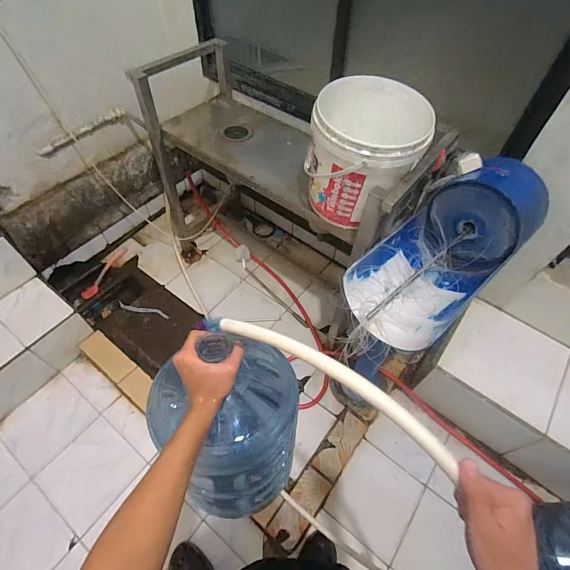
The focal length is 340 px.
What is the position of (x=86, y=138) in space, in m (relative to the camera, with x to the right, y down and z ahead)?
(-0.897, -0.663, 1.541)

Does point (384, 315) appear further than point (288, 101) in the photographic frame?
No

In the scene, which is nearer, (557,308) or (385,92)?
(385,92)

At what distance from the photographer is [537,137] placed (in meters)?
1.00

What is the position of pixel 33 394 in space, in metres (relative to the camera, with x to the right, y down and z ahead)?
(-1.037, 0.451, 1.406)

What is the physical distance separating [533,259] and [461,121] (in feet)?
1.88

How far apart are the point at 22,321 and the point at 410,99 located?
1580 millimetres

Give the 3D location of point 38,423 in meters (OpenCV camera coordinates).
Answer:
(-0.991, 0.557, 1.371)

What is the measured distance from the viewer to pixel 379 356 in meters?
1.00

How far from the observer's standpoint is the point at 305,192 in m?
1.13

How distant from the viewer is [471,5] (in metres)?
0.99

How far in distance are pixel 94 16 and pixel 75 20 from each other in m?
0.09

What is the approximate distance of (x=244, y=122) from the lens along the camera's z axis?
139.8 cm

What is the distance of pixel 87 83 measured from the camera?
1451mm

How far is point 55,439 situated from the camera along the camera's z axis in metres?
1.34

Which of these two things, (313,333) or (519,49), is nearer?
(519,49)

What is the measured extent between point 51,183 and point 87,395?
0.95 meters

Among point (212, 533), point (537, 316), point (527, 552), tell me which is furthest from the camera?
point (537, 316)

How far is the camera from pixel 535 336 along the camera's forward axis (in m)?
1.31

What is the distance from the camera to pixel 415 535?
3.874 feet

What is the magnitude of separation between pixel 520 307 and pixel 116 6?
6.841 ft

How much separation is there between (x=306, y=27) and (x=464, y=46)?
0.65 metres

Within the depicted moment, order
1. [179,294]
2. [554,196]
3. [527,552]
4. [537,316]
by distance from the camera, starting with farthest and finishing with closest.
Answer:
[179,294], [537,316], [554,196], [527,552]
